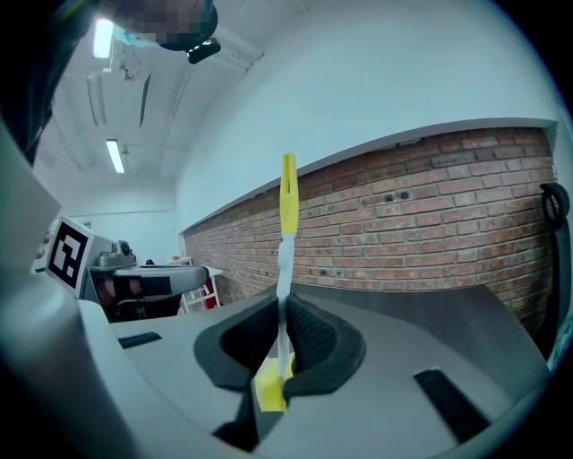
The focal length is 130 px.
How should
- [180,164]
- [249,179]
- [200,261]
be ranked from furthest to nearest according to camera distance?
[180,164]
[200,261]
[249,179]

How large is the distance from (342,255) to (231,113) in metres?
1.54

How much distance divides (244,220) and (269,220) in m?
0.32

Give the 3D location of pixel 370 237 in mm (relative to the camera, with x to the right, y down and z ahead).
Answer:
(386, 48, 579)

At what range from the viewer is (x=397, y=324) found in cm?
31.9

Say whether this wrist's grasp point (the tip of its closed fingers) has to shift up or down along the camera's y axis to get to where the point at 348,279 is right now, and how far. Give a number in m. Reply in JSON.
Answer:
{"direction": "down", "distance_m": 0.221}

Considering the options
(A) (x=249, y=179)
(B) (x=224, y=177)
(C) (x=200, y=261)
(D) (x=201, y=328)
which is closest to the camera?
(D) (x=201, y=328)

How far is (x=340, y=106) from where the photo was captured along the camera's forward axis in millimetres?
465

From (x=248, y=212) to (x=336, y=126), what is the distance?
907mm

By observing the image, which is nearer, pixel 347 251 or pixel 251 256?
pixel 347 251

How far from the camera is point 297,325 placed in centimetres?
8.6

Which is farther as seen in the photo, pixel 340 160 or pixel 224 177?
pixel 224 177

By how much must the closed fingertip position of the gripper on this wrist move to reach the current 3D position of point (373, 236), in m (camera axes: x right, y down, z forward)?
(0.406, -0.009, 0.462)

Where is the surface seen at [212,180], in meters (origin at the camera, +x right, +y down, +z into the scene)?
(-0.801, -0.492, 1.293)

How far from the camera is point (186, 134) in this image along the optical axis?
185.7 cm

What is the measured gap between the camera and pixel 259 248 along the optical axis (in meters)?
1.08

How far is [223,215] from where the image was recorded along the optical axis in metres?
1.45

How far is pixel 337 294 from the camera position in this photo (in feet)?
2.05

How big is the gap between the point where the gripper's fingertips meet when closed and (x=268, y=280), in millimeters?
1019

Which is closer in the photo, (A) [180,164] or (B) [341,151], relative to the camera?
(B) [341,151]

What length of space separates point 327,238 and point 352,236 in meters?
0.14

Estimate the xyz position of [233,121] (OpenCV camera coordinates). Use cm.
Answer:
(-50.1, -96.4, 100.7)

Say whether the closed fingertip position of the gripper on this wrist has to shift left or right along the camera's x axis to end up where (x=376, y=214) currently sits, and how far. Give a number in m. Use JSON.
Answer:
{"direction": "right", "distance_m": 0.411}

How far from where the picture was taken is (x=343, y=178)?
25.02 inches

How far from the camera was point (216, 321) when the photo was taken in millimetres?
494

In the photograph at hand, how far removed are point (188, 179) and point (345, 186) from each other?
8.273 feet

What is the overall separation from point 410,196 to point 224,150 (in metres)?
1.43
